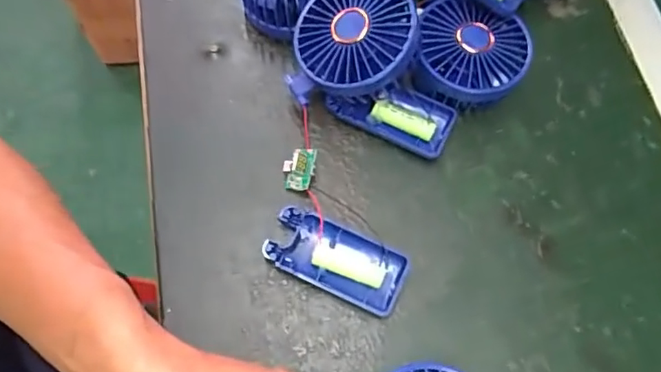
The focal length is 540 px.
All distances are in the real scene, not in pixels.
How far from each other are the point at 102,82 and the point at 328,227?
107.3 cm

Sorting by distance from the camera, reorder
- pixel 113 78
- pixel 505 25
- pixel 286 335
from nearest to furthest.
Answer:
pixel 286 335, pixel 505 25, pixel 113 78

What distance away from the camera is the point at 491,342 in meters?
0.358

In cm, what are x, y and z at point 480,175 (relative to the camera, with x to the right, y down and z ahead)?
(11.2, -0.8, 40.1)

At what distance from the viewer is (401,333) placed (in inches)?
14.10

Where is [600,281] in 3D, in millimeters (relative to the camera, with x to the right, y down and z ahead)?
(190, 67, 377)

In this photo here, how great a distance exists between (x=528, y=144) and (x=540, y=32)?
0.362 ft

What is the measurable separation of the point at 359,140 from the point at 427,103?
6.1 cm

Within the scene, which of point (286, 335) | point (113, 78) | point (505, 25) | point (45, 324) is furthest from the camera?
point (113, 78)

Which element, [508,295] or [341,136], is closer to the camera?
[508,295]

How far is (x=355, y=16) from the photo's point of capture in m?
0.368

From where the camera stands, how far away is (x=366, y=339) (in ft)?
1.165

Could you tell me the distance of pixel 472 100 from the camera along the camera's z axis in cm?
39.3

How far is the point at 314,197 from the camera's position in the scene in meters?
0.382

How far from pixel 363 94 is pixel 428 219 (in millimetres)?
101

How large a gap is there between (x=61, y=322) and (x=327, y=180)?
0.193 meters

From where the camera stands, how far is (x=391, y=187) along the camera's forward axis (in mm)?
390

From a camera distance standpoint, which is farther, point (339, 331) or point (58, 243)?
point (339, 331)

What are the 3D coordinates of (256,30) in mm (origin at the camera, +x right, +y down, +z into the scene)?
(-60, -126, 436)

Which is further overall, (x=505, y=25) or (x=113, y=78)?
(x=113, y=78)

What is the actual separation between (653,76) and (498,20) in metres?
0.149

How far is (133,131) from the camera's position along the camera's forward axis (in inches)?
45.94

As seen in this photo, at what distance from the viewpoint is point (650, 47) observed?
459 millimetres
